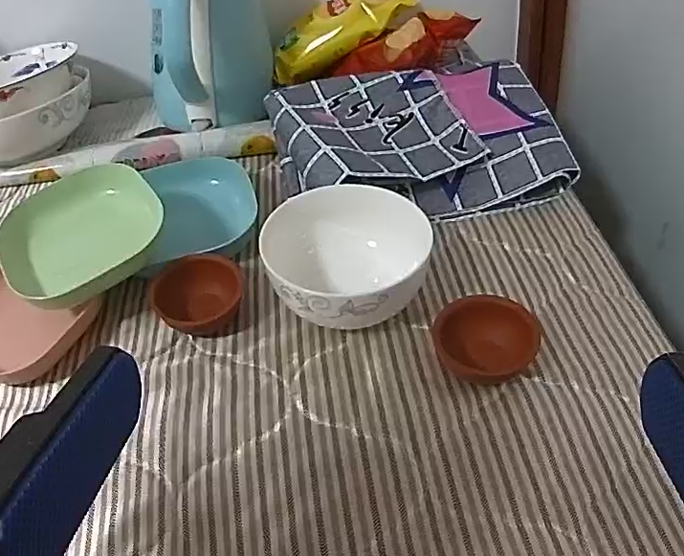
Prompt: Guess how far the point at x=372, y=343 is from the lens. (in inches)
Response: 16.5 in

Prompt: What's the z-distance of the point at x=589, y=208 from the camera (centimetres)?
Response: 74.2 cm

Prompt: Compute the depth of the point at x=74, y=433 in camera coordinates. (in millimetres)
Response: 89 mm

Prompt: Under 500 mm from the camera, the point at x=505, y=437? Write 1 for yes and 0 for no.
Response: 1

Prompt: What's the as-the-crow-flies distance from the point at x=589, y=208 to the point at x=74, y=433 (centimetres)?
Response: 76.3 cm

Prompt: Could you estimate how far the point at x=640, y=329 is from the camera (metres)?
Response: 0.407 m

